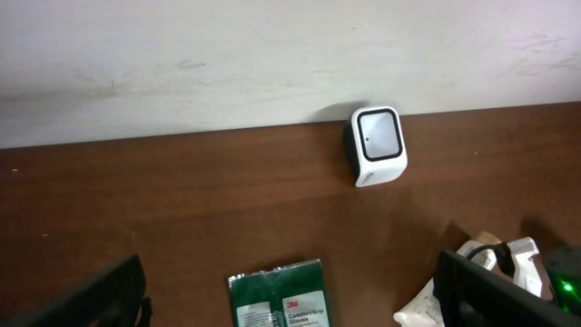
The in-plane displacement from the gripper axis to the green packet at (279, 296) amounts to 0.020 metres to the left and 0.296 metres down.
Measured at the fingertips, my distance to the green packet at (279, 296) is 0.379 metres.
